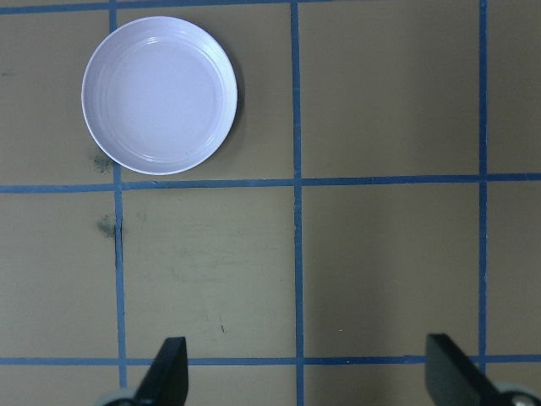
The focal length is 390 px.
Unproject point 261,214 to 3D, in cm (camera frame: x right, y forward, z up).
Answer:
(-1.8, 51.6, -1.8)

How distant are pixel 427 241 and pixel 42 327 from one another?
52.9 cm

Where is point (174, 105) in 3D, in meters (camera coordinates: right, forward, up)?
(-0.132, 0.513, 0.125)

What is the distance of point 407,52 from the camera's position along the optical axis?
504 mm

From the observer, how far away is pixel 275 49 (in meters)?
0.510

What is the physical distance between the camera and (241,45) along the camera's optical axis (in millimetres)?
511

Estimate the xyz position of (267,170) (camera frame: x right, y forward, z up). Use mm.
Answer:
(-10, 514, 40)

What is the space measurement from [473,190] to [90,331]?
0.541 metres

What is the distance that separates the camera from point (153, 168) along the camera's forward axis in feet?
1.648

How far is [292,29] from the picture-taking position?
50.8 cm

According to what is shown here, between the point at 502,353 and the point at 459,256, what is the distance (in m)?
0.141

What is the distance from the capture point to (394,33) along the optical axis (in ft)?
1.654

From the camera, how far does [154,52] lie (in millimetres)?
510

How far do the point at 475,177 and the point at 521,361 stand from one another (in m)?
0.250

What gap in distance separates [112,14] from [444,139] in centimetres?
46.4

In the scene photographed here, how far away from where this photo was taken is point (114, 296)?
525mm

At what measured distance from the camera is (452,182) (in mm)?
506

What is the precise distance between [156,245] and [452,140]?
0.412 metres
